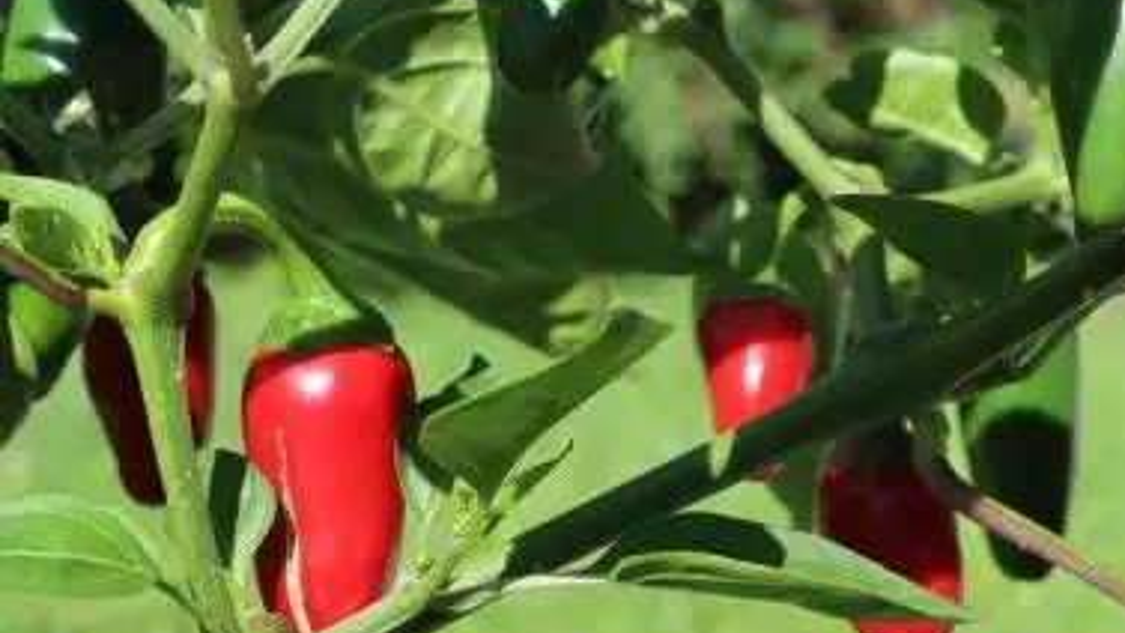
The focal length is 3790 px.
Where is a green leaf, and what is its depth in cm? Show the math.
Position in the image: (765, 568)
Edges: (613, 544), (971, 616)
Size in the image = sqrt((971 - 613)**2 + (616 - 544)**2) = 365 px
Physical size ~ 5.4 cm
Distance = focal length * physical size / size in the image = 3790 * 5.4 / 365 = 56.1 cm
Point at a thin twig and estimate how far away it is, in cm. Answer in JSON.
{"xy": [1072, 565], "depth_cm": 64.1}
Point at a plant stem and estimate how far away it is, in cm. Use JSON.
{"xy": [168, 347], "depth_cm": 57.8}
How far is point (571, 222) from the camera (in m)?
0.714
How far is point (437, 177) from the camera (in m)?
0.676
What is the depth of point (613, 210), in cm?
71.2
